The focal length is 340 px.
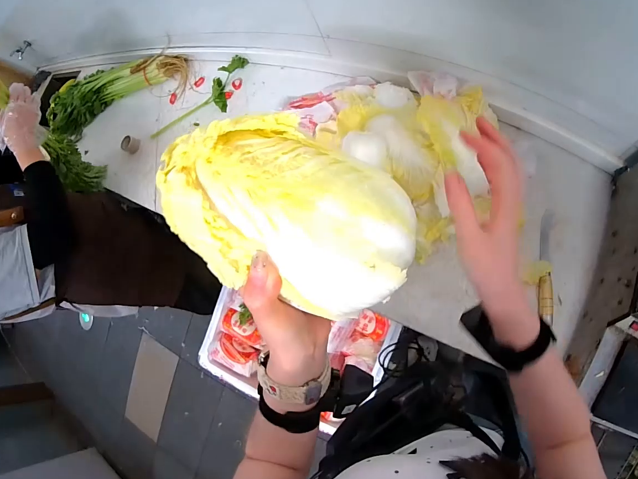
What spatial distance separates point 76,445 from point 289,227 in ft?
9.539

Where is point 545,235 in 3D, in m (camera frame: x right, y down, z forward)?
(0.398, -0.016, 0.505)

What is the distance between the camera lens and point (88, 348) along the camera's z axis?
6.119ft

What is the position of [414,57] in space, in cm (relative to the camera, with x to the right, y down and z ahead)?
(16.9, -33.2, 53.4)

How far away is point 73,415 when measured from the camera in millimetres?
1838

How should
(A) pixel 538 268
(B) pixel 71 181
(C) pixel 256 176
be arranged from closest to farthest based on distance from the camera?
1. (C) pixel 256 176
2. (A) pixel 538 268
3. (B) pixel 71 181

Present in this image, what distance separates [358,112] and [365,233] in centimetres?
44.2

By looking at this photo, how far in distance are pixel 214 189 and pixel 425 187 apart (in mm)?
436

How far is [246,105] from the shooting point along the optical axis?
2.377 ft

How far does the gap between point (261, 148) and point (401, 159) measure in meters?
0.398

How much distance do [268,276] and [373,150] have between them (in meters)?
0.392

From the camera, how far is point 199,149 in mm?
157

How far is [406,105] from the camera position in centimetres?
57.1

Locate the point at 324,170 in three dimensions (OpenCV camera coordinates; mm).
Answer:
(3, -35, 170)

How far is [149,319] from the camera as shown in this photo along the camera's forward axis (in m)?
1.723

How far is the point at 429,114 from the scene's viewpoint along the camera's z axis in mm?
524

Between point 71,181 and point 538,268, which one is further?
point 71,181

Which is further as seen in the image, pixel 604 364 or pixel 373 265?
pixel 604 364

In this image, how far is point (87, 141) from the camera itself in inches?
35.30

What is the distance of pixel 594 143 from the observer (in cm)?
44.3

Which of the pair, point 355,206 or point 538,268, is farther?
point 538,268

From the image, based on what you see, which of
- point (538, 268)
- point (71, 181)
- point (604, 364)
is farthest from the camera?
point (71, 181)

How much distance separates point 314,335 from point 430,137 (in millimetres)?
417
